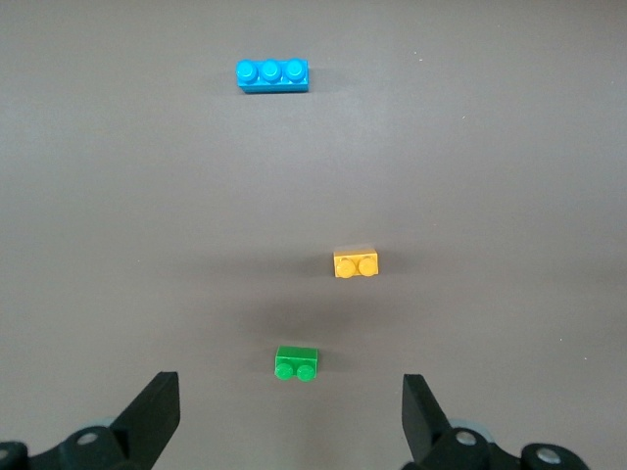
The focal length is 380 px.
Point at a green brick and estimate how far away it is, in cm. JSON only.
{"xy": [295, 364], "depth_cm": 56.9}
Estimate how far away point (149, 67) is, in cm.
54.1
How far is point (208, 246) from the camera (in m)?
0.582
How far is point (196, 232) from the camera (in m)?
0.579
